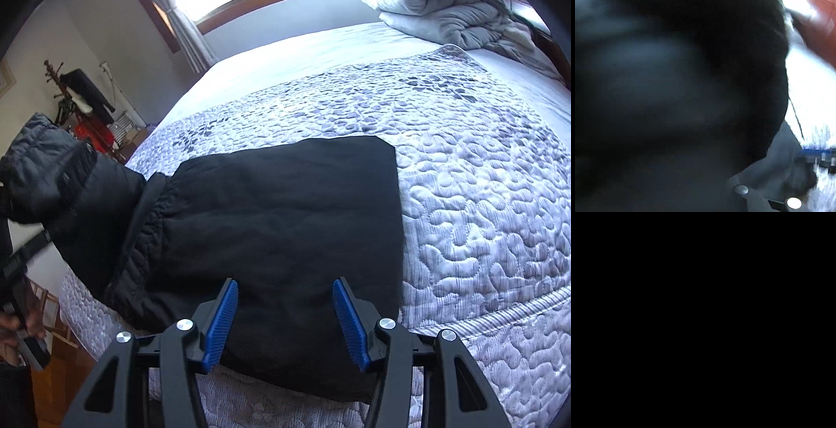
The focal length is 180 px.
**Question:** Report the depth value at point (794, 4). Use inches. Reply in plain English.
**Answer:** The distance between the lens and point (794, 4) is 49.5 inches.

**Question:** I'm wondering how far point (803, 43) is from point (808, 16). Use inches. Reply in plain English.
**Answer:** As the crow flies, point (808, 16) to point (803, 43) is 12.8 inches.

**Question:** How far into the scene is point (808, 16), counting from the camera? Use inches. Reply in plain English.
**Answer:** The camera sees point (808, 16) at a depth of 45.9 inches.

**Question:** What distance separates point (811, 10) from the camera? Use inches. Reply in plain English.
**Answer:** Along the camera's viewing axis, point (811, 10) is 44.8 inches out.

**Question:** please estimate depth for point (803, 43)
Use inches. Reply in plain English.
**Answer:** Point (803, 43) is at a depth of 44.5 inches.

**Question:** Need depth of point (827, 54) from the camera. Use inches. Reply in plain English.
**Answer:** Looking through the camera, point (827, 54) is about 42.2 inches away.

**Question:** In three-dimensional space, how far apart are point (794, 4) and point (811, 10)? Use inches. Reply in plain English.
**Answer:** Going straight from point (794, 4) to point (811, 10) covers 7.4 inches.

